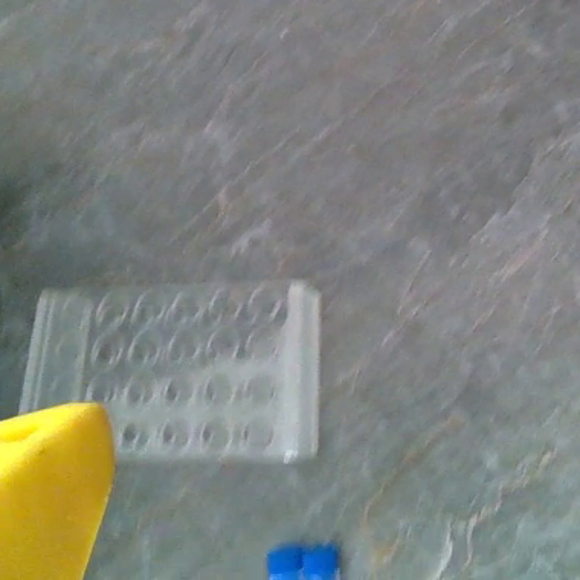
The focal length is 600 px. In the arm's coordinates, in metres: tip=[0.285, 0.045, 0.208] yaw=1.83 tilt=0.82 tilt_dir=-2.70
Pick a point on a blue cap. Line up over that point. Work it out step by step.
Blue cap: at (325, 553)
Where the gripper would land: (458, 428)
Error right in the image ≈ -0.058 m
Error up in the image ≈ -0.052 m
Image right, in the arm's axes = (cos(yaw), sin(yaw)) = (cos(1.83), sin(1.83)) = (-0.256, 0.967)
Image up, in the arm's axes = (-sin(yaw), cos(yaw)) = (-0.967, -0.256)
Move = error right * image right + error up * image up = -0.058 * (-0.256, 0.967) + (-0.052) * (-0.967, -0.256) = (0.065, -0.043) m
Target = tip + move = (0.285, 0.045) + (0.065, -0.043) = (0.350, 0.002) m
Distance to move = sqrt(0.065^2 + (-0.043)^2) = 0.078 m
Lined up before moving (within 0.02 m)? 0.078 >= 0.02, so no
